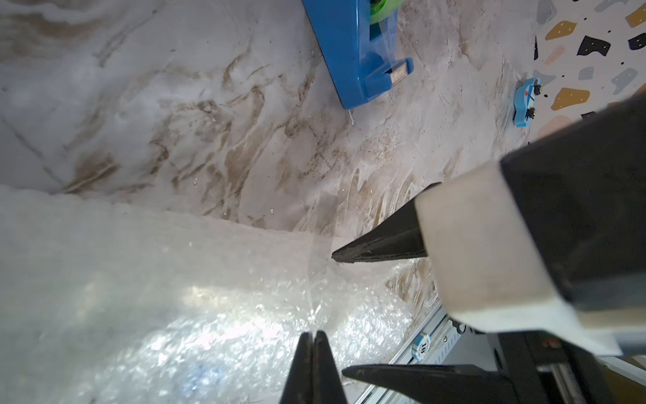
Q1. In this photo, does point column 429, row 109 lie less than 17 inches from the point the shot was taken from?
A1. Yes

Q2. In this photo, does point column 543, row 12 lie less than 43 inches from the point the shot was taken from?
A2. Yes

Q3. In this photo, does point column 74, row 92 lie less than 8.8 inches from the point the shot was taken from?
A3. Yes

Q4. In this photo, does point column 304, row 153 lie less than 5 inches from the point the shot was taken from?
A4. No

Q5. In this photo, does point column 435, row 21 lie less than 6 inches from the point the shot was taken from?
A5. No

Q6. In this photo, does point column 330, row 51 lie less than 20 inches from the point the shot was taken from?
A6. Yes

